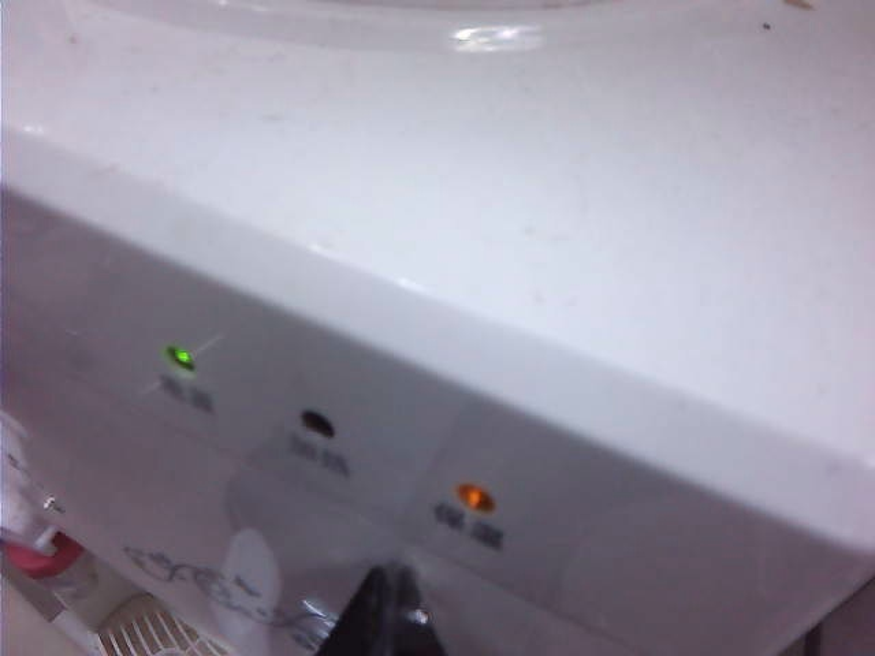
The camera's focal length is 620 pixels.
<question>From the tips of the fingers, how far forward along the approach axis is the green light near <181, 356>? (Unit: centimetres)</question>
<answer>1.4</answer>
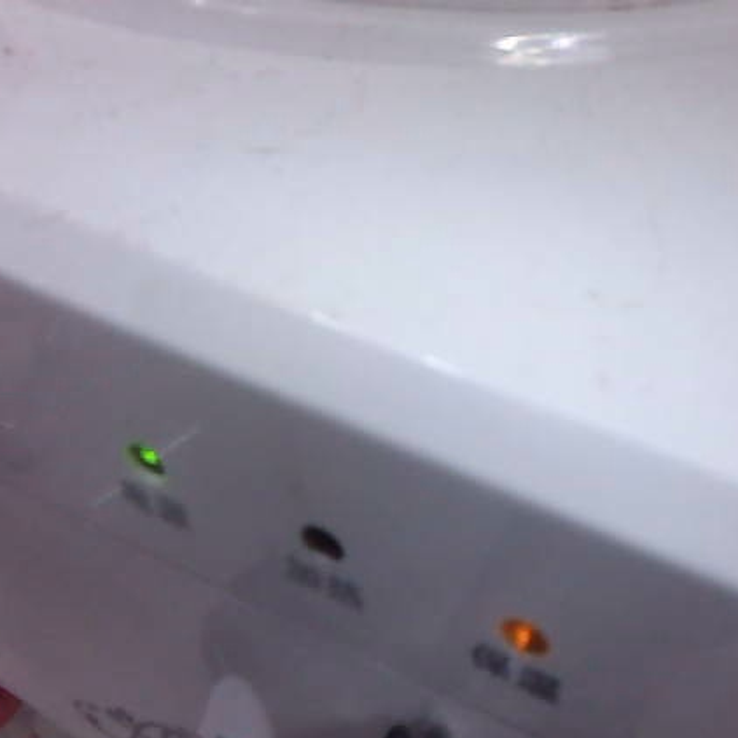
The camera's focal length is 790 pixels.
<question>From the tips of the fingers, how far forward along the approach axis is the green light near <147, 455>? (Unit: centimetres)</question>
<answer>1.3</answer>
